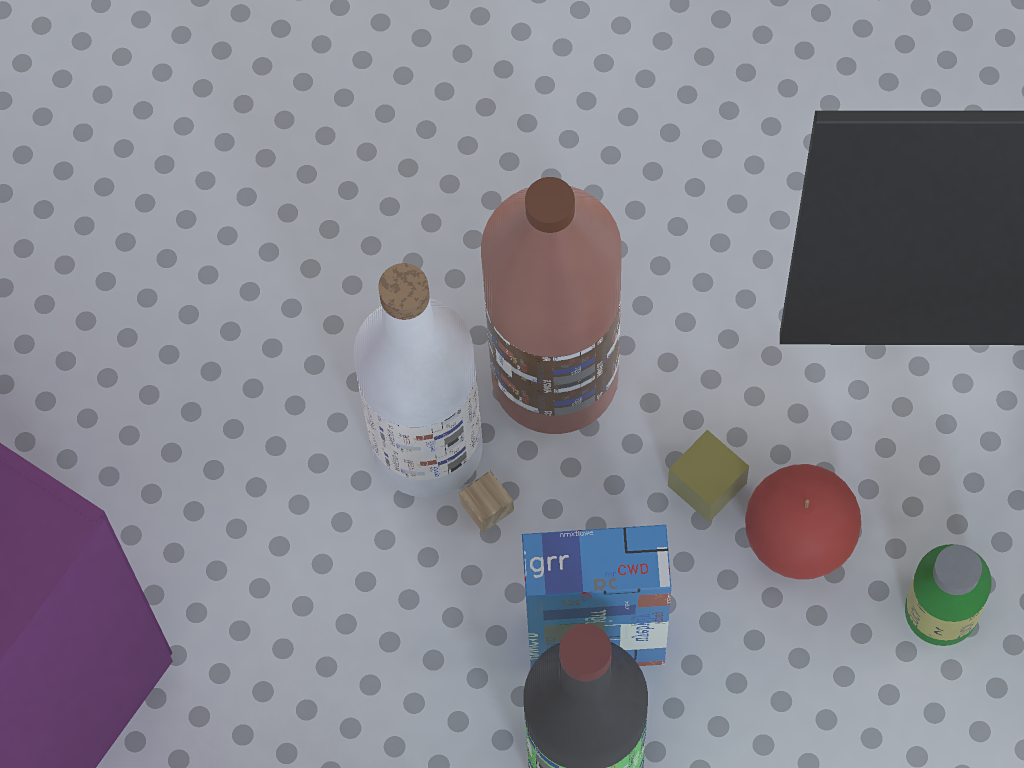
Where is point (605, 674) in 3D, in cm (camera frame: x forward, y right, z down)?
(186.6, 5.4, 16.9)

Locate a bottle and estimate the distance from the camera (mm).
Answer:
(947, 594), 2071 mm

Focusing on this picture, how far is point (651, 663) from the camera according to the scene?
214.5 cm

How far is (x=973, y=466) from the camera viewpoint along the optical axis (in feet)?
7.19

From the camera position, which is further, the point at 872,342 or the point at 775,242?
the point at 775,242

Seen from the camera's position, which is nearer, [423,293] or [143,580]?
[423,293]

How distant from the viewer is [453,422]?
2068mm

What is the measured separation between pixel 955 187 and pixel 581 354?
309mm

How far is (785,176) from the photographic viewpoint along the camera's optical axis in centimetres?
226.6

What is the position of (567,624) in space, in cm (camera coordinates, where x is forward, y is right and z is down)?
(203.9, 3.5, 15.3)

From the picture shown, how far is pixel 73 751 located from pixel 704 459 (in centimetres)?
46.0

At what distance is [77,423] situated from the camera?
7.274 feet

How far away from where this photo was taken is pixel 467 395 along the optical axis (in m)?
2.05

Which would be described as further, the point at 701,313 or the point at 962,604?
the point at 701,313

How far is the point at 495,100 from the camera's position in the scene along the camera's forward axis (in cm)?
229.1

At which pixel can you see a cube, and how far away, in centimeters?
(486, 501), 216.4 centimeters

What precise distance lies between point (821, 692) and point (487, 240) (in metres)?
0.40

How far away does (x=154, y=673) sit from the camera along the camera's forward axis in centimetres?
213.5

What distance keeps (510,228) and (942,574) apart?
0.36 metres
